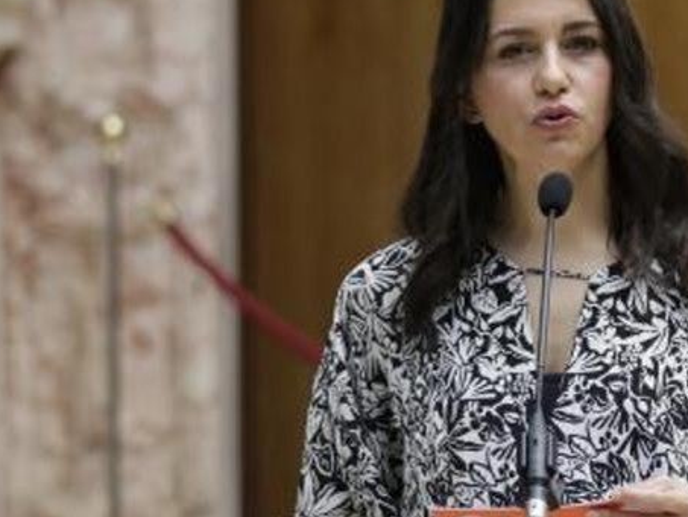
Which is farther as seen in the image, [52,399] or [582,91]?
[52,399]

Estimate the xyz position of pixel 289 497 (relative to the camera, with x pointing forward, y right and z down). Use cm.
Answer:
(2164, -15, 67)

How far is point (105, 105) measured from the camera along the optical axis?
19.5 meters

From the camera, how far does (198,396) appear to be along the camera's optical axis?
19.5m

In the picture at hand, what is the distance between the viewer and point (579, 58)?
853 cm

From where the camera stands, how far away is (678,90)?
70.3 feet

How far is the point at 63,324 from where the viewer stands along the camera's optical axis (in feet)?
64.4

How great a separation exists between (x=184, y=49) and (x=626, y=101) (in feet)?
36.1

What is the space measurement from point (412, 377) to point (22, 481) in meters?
11.1

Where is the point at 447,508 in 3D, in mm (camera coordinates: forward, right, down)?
(8197, 109, 264)

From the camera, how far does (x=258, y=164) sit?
21.7 metres

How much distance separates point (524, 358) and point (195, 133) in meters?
11.0

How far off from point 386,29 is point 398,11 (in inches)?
2.6

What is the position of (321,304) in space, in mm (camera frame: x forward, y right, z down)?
(21659, -64, 129)

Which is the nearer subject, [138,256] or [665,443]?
[665,443]

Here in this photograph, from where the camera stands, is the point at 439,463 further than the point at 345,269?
No

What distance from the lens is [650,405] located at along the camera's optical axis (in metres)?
8.45

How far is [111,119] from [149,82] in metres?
0.53

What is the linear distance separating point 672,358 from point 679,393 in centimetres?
4

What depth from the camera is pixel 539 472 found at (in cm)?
787

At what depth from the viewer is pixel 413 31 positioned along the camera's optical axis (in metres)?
21.5
